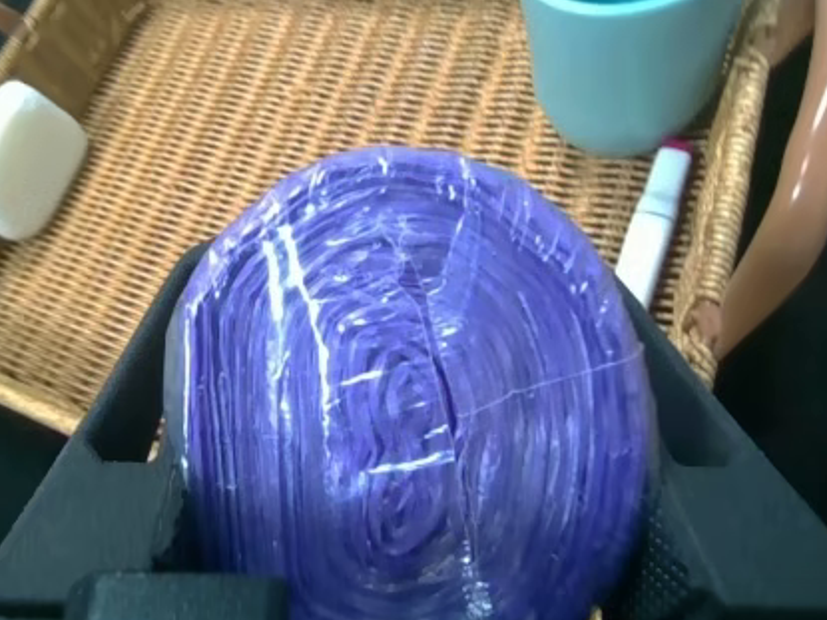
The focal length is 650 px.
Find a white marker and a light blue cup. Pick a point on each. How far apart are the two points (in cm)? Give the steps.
White marker: pixel (648, 224), depth ~ 25.1 cm
Light blue cup: pixel (634, 24), depth ~ 20.7 cm
Gap in the image plane ~ 6.5 cm
Depth gap = 25.1 - 20.7 = 4.4 cm
Distance = sqrt(gap in the image plane**2 + depth gap**2) = sqrt(6.5**2 + 4.4**2) = 7.8 cm
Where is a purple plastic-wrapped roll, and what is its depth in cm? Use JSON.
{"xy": [413, 383], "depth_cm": 8.5}
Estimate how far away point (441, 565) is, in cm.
8.3
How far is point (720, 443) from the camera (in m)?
0.092
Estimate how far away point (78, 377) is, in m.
0.341
